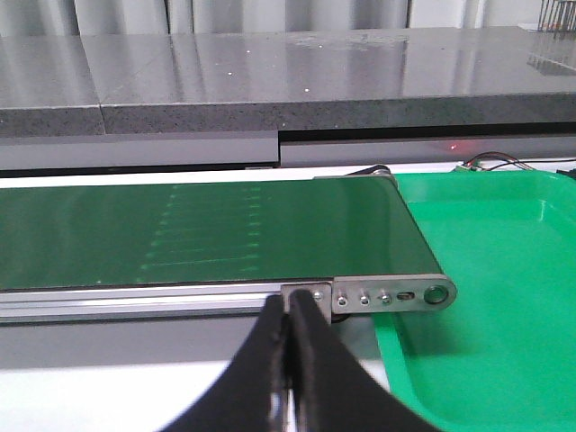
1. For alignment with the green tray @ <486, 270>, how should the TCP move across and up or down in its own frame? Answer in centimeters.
17.5 cm right and 12.4 cm down
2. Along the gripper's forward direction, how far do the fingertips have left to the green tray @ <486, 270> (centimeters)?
roughly 25.8 cm
